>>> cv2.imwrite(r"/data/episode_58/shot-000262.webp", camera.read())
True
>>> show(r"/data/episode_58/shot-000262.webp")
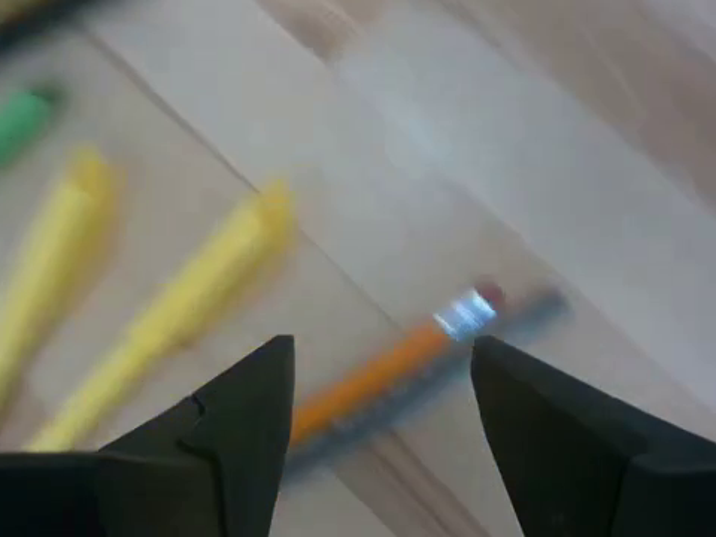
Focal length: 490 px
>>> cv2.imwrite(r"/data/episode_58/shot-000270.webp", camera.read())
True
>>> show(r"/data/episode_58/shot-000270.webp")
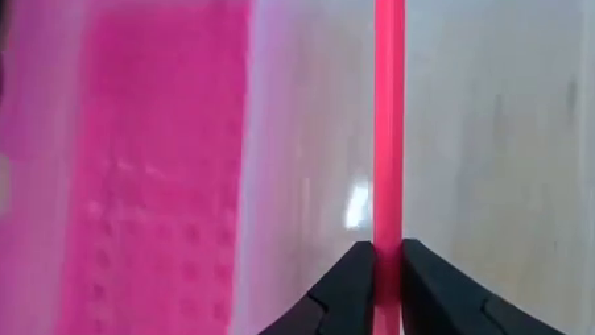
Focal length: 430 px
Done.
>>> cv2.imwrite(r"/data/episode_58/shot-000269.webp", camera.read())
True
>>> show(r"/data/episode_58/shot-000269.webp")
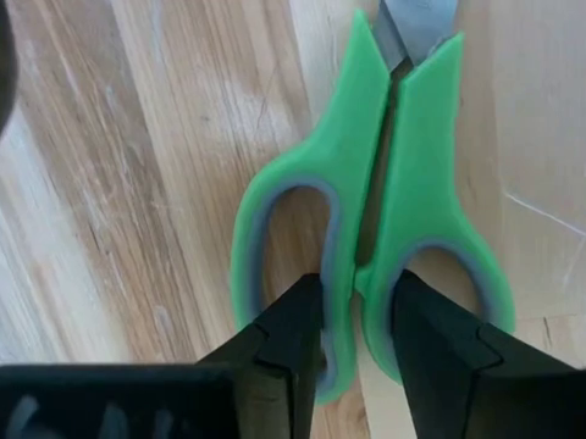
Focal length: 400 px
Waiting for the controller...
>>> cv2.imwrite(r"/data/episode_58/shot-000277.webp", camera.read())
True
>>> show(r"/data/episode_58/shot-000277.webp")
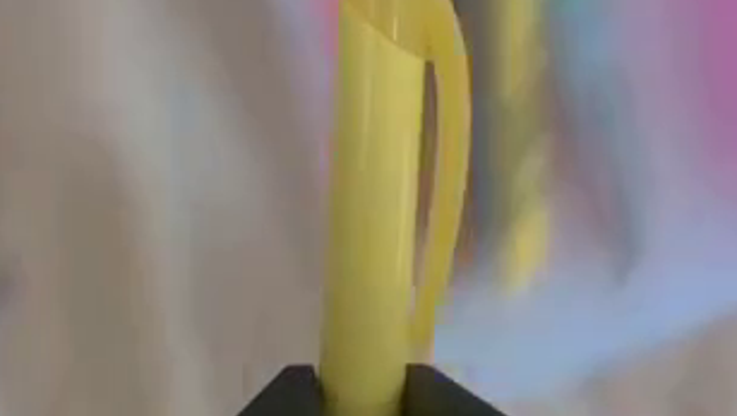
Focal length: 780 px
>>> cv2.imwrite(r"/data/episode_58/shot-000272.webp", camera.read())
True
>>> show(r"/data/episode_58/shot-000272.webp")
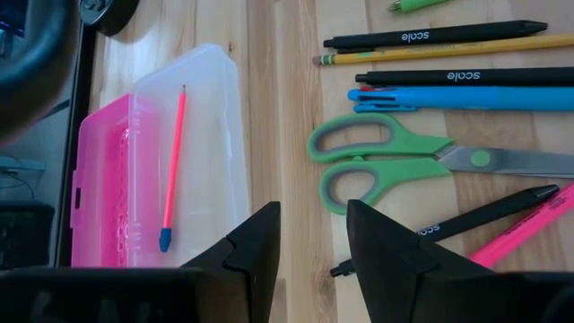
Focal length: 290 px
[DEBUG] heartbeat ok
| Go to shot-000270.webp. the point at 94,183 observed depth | 22.9 centimeters. |
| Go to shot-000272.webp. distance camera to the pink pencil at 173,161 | 31.6 centimeters. |
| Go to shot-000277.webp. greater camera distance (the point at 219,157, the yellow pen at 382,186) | The point at 219,157. |
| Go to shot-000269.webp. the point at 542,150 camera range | 8.9 centimeters. |
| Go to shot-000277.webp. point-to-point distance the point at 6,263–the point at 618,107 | 16.4 centimeters. |
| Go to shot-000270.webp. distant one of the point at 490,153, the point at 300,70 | The point at 300,70. |
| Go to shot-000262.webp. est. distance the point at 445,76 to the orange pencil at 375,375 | 9.4 centimeters. |
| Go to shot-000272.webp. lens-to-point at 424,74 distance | 19.8 centimeters. |
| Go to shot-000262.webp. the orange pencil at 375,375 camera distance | 14.3 centimeters. |
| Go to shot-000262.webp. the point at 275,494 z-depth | 8.9 centimeters. |
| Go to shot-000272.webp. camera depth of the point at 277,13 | 28.7 centimeters. |
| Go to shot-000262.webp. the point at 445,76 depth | 15.3 centimeters. |
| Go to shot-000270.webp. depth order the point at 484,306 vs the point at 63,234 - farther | The point at 63,234. |
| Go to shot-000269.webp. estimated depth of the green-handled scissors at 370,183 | 9.8 centimeters. |
